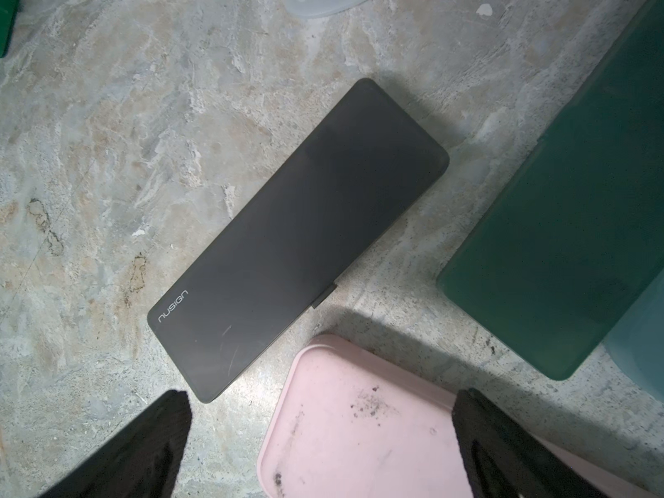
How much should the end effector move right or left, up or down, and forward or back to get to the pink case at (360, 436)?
right 24 millimeters, down 59 millimeters and forward 26 millimeters
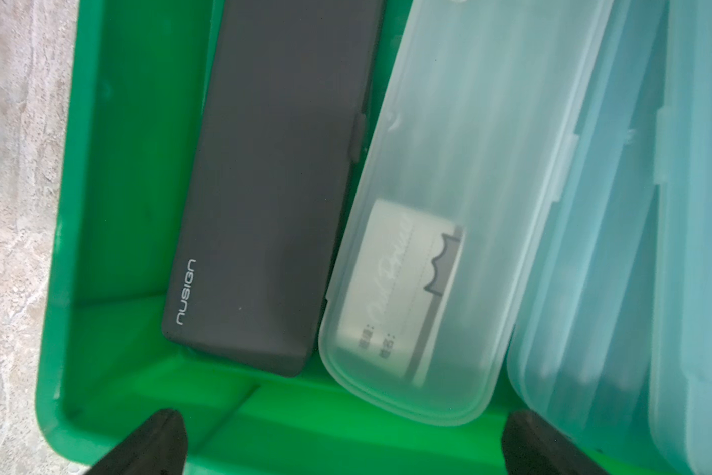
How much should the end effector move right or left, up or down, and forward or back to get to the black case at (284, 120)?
left 26 millimeters, up 63 millimeters and forward 86 millimeters
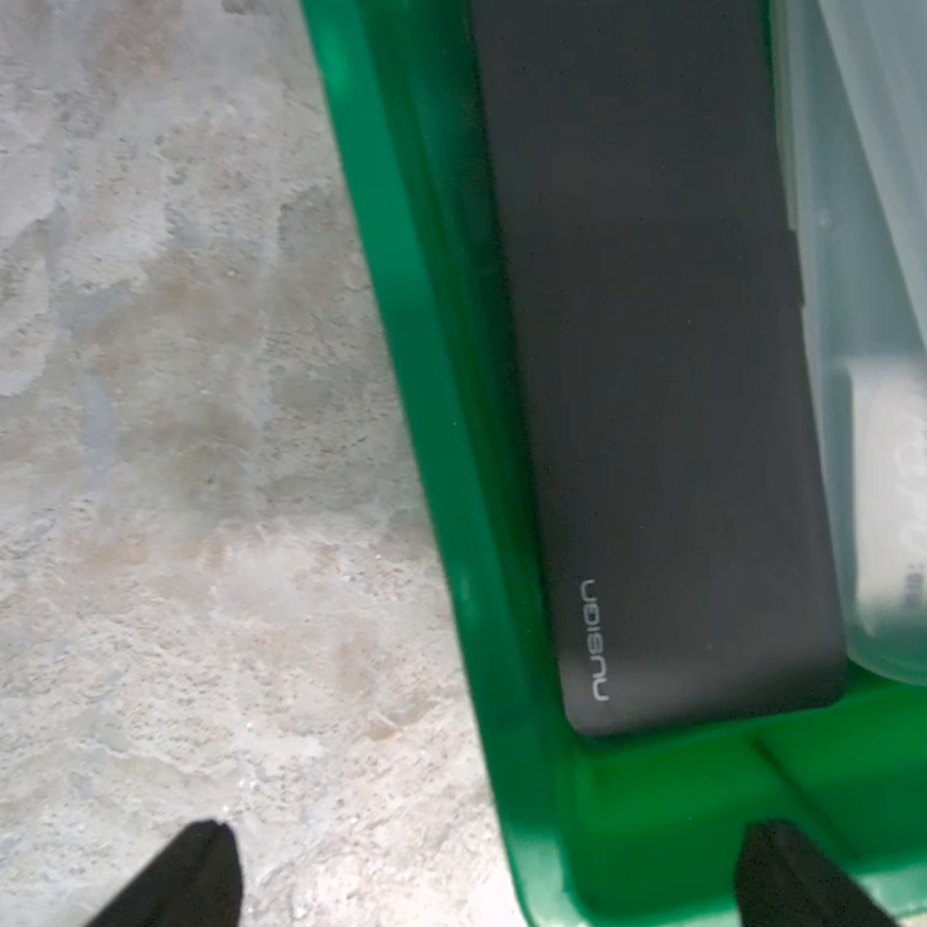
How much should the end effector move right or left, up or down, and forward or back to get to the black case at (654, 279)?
right 40 millimeters, up 60 millimeters and forward 96 millimeters
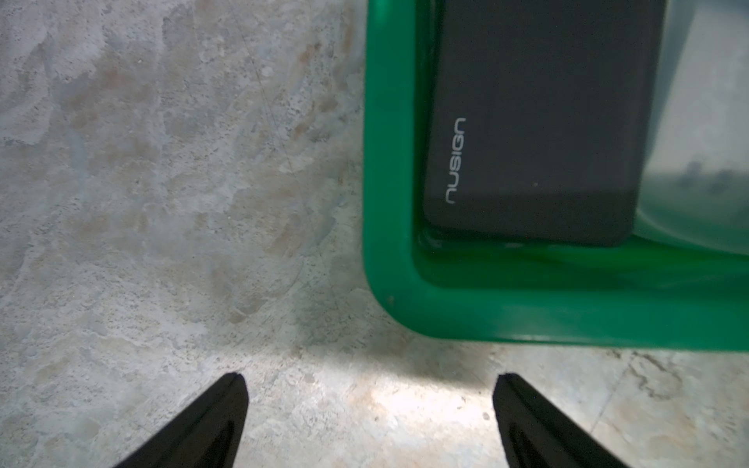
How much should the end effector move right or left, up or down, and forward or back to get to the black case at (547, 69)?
right 62 millimeters, up 95 millimeters and forward 44 millimeters
